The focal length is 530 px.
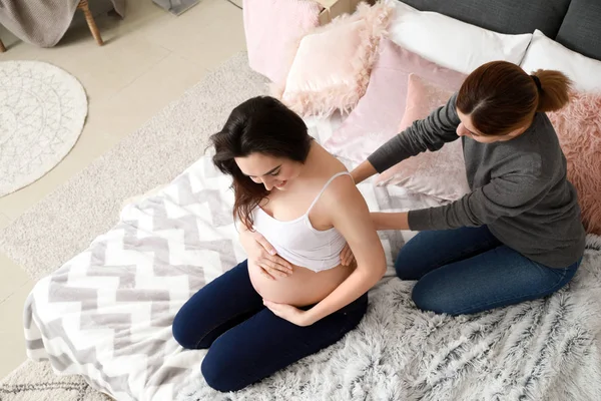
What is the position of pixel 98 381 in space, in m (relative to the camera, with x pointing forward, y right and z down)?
(1.52, -0.58, 0.52)

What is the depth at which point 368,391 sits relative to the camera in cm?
130

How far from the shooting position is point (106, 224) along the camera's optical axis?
224 centimetres

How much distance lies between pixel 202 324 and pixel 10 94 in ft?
6.63

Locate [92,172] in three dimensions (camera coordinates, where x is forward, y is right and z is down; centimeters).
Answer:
(240, -94, -13)

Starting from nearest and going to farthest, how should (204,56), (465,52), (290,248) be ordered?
(290,248) → (465,52) → (204,56)

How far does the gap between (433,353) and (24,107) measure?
237 cm

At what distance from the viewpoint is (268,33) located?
2379 millimetres

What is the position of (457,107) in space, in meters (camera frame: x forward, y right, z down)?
(1.17, 0.35, -0.21)

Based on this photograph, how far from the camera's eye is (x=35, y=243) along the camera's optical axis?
2.19m

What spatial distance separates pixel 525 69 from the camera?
1.81 metres

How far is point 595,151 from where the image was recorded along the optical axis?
155 centimetres

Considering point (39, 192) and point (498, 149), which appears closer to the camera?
point (498, 149)

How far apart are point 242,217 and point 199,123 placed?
4.27 feet

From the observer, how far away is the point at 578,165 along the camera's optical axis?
155 cm

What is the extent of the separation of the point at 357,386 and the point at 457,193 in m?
0.69

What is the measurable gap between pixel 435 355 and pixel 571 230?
48 centimetres

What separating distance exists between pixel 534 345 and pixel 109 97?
7.41ft

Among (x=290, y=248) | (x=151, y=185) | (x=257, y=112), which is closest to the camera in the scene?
(x=257, y=112)

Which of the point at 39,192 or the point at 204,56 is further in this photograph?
the point at 204,56

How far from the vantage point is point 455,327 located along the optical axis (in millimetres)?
1419

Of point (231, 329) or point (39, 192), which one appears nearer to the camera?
point (231, 329)

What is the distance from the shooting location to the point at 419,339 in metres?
1.39
